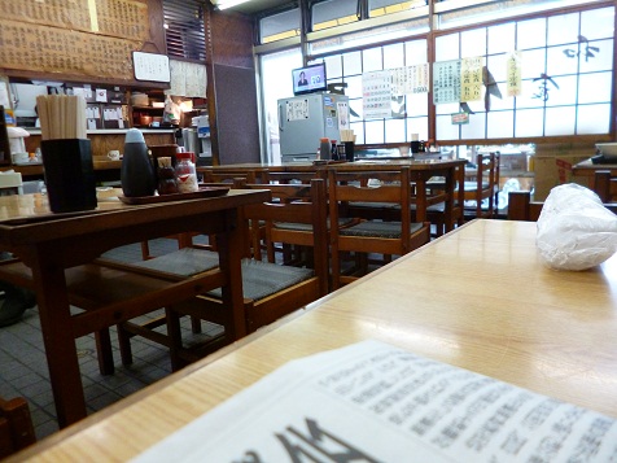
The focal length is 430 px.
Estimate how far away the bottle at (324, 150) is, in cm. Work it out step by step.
Endpoints: (325, 137), (325, 160)
Actual size ≈ 18.2 cm
Apparent size = 160 − 137 = 23 px
Distance = focal length × actual size / apparent size = 430 × 18.2 / 23 = 340.3 cm
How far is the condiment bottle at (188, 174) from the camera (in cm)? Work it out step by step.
Endpoints: (183, 151), (189, 192)
Actual size ≈ 11.4 cm
Apparent size = √((189 − 183)² + (192 − 151)²) = 41 px
Distance = focal length × actual size / apparent size = 430 × 11.4 / 41 = 119.6 cm
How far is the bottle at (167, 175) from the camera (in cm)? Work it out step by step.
Endpoints: (163, 156), (168, 194)
Actual size ≈ 10.0 cm
Apparent size = √((168 − 163)² + (194 − 156)²) = 38 px
Distance = focal length × actual size / apparent size = 430 × 10.0 / 38 = 113.2 cm
